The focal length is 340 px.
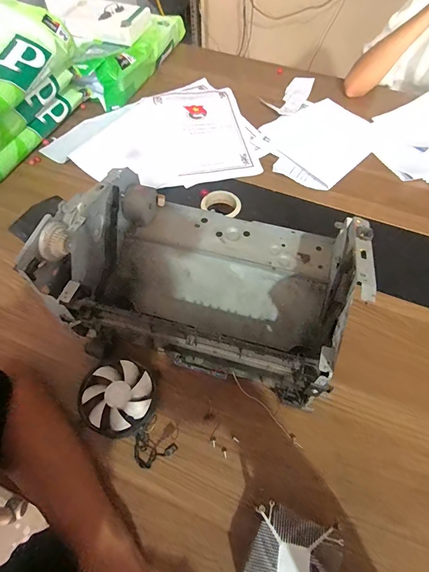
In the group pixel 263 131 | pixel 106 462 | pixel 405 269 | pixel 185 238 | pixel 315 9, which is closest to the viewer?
pixel 106 462

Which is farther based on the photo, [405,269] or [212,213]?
[405,269]

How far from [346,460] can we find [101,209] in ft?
1.347

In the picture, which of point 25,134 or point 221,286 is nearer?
point 221,286

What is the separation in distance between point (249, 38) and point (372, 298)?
1669mm

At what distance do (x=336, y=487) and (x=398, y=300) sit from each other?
0.979 feet

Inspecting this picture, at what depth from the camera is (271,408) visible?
1.431ft

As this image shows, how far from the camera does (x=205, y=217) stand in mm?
486

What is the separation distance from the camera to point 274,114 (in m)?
0.743

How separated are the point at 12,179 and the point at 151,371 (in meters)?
0.448

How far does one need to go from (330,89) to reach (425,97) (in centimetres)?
20.6

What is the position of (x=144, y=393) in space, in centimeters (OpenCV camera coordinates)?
(-8.7, 13.3, 42.6)

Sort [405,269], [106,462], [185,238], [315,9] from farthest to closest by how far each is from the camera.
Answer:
1. [315,9]
2. [405,269]
3. [185,238]
4. [106,462]

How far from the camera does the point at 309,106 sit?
756 millimetres

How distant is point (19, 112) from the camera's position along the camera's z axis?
596 millimetres

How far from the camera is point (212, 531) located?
14.51 inches

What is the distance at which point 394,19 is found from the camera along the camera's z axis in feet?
2.351

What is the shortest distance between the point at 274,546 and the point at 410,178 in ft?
2.056

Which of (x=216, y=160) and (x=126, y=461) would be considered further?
(x=216, y=160)

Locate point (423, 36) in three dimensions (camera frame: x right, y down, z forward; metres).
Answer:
(0.453, -0.541, 0.747)

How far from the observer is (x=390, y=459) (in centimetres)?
41.1

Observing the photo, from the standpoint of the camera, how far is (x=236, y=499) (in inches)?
15.08

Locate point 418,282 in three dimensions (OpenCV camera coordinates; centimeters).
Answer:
(49.4, -0.8, 83.3)
